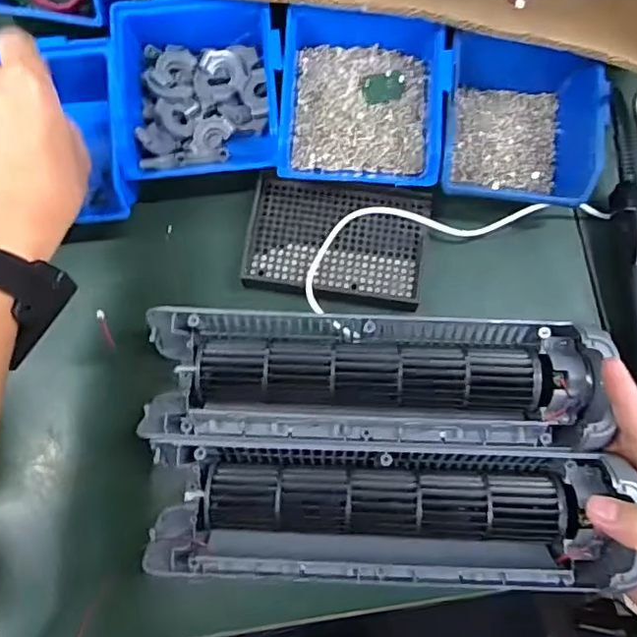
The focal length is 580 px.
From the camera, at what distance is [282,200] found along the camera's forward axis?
45.1 cm

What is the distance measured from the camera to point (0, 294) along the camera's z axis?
0.310 meters

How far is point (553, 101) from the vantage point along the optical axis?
0.469 m

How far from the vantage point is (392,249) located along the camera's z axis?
17.43 inches

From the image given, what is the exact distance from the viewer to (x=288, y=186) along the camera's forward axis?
0.453 metres

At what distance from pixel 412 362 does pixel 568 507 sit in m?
0.132

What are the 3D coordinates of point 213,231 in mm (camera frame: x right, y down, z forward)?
(-86, -72, 481)

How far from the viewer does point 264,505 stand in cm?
37.1

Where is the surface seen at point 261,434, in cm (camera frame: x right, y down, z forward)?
(-3.7, 7.5, 37.7)

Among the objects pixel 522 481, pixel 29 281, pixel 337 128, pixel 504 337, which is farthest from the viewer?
pixel 337 128

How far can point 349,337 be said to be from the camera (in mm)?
412

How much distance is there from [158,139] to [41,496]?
28.4cm

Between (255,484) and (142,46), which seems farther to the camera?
(142,46)

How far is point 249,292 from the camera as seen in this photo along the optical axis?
0.469m

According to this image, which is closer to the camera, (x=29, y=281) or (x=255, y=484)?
(x=29, y=281)

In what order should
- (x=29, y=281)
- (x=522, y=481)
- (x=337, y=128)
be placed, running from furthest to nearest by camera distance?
1. (x=337, y=128)
2. (x=522, y=481)
3. (x=29, y=281)

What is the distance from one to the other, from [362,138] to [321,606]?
0.348 metres

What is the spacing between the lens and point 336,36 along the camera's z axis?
1.507 feet

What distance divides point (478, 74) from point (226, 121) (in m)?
0.215

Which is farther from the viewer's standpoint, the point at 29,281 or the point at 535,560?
the point at 535,560

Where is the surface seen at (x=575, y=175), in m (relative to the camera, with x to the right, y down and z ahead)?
(0.200, -0.111, 0.446)

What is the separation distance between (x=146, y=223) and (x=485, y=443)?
310 mm

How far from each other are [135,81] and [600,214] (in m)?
0.377
